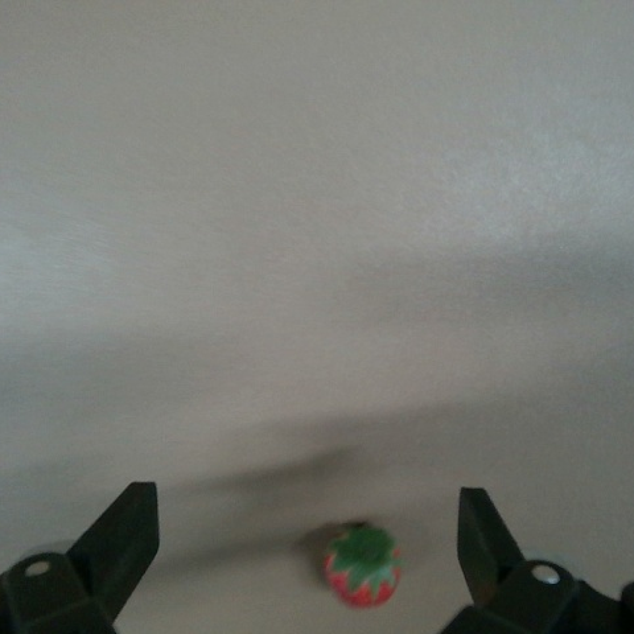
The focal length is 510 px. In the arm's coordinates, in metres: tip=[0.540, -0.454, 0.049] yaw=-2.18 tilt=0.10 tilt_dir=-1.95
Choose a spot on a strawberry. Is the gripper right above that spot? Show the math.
Strawberry: at (363, 564)
Spot straight below the gripper: (304, 460)
Gap right in the image ≈ 0.022 m
Gap up in the image ≈ -0.037 m
Image right, in the arm's axes = (cos(yaw), sin(yaw)) = (cos(-2.18), sin(-2.18)) = (-0.572, -0.820)
Image up, in the arm's axes = (-sin(yaw), cos(yaw)) = (0.820, -0.572)
Move = gap right × image right + gap up × image up = 0.022 × (-0.572, -0.820) + (-0.037) × (0.820, -0.572) = (-0.043, 0.003) m
Target = tip + move = (0.540, -0.454) + (-0.043, 0.003) = (0.497, -0.451) m
Length of the move = √((-0.043)² + 0.003²) = 0.043 m
Lined up (within 0.02 m)? 0.043 ≥ 0.02, so no
